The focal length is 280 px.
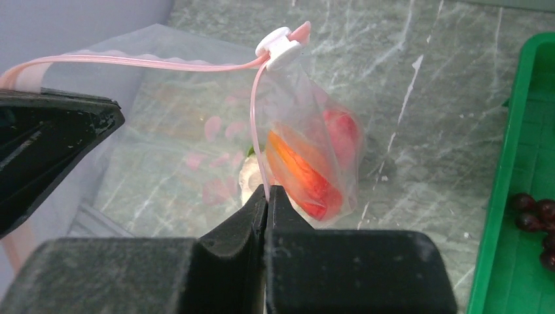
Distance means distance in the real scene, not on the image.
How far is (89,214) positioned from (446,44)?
2.304 ft

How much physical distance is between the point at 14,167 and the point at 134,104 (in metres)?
0.517

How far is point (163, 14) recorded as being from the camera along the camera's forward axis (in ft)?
1.975

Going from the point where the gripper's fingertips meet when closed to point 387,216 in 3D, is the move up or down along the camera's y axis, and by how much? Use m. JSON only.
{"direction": "down", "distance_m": 0.060}

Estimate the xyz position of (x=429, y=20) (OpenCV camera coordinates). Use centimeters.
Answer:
(20.3, -18.7, 39.0)

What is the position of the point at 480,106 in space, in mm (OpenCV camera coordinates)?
(246, -61, 349)

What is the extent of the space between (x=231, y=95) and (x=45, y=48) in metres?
0.305

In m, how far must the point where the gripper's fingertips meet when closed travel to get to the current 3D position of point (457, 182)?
0.293

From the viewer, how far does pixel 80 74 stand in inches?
20.05

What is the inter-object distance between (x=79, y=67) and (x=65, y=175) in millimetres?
476

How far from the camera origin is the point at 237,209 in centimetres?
45.2

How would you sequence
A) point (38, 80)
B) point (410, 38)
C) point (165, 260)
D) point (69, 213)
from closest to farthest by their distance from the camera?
point (165, 260) → point (38, 80) → point (410, 38) → point (69, 213)

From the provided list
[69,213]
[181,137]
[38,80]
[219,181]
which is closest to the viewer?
[38,80]

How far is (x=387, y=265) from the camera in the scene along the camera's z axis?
3.2 centimetres

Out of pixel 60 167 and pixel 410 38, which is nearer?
pixel 60 167

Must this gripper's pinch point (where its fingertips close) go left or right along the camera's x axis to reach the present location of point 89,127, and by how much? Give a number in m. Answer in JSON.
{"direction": "left", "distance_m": 0.094}

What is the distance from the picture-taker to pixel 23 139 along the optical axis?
12.1 cm

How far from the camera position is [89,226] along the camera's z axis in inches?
22.52

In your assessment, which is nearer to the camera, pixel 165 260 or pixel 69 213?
pixel 165 260

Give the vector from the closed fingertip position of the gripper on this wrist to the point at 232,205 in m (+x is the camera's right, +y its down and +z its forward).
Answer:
(-0.076, 0.062, 0.307)

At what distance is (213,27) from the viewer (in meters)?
0.540

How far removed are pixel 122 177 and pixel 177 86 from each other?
21.3 cm

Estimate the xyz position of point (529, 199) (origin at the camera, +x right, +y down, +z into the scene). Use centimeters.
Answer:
(25.9, 4.6, 29.5)

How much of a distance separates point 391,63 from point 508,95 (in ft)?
0.477

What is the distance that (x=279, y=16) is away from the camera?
487 millimetres

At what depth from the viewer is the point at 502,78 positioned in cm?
34.5
